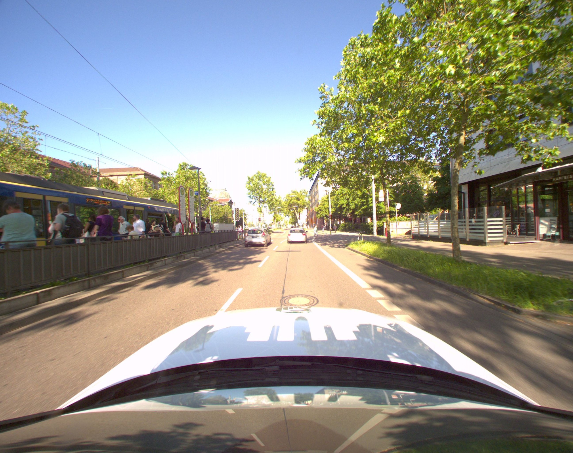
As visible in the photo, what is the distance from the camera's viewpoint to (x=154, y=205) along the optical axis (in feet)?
44.9

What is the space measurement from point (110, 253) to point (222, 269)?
3158 mm

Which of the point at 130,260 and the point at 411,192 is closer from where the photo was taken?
the point at 130,260

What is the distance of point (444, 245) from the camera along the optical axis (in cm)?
1241

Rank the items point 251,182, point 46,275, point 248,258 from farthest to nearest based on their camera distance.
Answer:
point 251,182 > point 248,258 > point 46,275

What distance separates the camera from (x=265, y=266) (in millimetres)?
8437

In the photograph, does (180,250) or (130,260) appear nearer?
(130,260)

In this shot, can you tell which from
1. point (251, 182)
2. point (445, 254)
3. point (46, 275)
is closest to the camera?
point (46, 275)

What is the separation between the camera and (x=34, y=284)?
4098 mm

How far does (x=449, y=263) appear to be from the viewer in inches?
239

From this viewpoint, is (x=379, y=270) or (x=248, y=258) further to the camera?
(x=248, y=258)

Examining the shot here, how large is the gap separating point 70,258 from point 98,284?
34.8 inches

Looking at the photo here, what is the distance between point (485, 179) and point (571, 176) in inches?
304

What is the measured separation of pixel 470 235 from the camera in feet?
40.0

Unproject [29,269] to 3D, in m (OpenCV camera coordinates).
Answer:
(-4.90, 0.82, 4.03)

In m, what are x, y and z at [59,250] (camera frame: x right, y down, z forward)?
(-4.91, 0.52, 4.55)

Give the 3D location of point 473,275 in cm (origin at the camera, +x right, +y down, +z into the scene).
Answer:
(429, 116, 503)

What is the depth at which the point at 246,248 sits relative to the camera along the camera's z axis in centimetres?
1495

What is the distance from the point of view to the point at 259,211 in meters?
40.1

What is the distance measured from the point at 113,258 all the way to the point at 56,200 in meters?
4.64

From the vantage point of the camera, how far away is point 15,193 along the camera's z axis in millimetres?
6722

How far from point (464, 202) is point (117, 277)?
2309 centimetres

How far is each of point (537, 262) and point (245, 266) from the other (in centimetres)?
984
